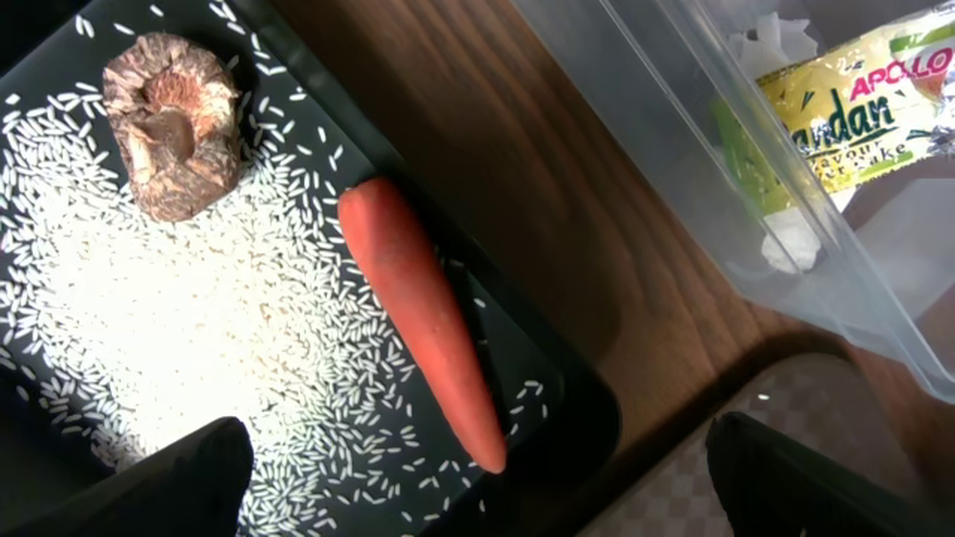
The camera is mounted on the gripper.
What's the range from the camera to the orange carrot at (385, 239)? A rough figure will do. Roughly 18 cm.
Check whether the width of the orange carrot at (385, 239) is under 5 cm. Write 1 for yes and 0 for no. 1
